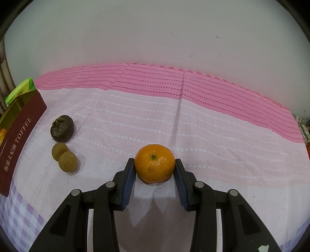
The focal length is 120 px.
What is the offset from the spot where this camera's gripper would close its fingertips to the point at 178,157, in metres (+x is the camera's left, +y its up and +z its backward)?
(-0.026, 0.007, -0.004)

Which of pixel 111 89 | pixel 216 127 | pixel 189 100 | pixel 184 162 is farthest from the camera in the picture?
pixel 111 89

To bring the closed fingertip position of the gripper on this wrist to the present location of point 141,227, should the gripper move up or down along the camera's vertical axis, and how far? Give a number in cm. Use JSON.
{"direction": "down", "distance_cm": 5.2}

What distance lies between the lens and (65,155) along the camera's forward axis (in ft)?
0.343

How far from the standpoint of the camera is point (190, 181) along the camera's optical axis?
8.3 cm

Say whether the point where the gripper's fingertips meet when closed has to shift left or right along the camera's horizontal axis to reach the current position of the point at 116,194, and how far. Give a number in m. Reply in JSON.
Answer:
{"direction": "left", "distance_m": 0.026}

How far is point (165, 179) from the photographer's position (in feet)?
0.343

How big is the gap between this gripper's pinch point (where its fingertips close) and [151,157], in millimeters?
30

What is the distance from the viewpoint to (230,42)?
0.192 m

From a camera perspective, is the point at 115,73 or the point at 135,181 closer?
the point at 135,181

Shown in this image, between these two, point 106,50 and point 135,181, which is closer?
point 135,181

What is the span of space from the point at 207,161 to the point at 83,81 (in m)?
0.323

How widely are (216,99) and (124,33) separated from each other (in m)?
0.288

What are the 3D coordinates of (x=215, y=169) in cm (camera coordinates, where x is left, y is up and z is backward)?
(-7.3, -4.4, -12.4)

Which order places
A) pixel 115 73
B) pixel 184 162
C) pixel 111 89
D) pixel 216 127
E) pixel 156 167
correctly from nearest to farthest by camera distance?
pixel 156 167 → pixel 184 162 → pixel 216 127 → pixel 111 89 → pixel 115 73

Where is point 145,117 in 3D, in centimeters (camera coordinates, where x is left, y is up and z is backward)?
(1.3, 2.0, -17.3)

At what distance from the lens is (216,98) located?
0.216 metres

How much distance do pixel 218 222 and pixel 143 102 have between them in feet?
0.658

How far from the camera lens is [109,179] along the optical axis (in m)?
0.113

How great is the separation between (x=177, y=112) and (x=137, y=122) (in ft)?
0.213

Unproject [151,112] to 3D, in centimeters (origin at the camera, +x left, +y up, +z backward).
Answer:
(0.5, 2.8, -17.9)

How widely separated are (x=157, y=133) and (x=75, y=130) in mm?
123

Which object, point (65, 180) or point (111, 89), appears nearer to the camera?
point (65, 180)

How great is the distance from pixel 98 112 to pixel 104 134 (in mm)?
51

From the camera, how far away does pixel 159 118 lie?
6.79 inches

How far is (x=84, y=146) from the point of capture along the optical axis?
13.7cm

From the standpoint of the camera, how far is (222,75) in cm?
27.0
